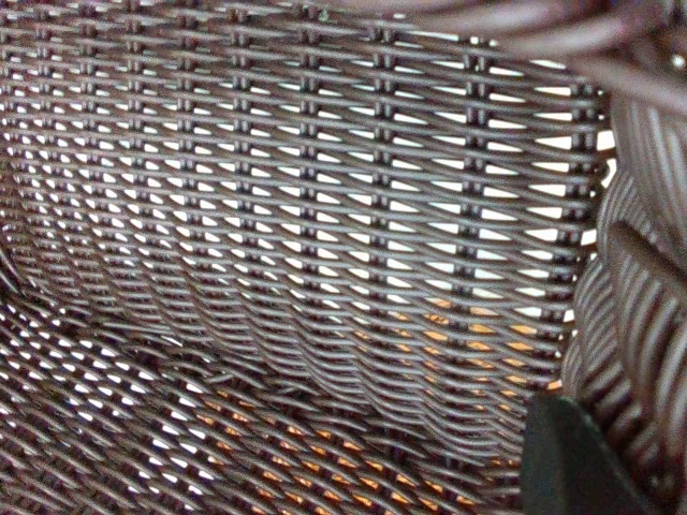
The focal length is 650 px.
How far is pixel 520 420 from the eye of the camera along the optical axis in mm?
204

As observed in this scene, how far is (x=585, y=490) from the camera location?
0.092 meters

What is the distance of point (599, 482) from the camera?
0.094 m
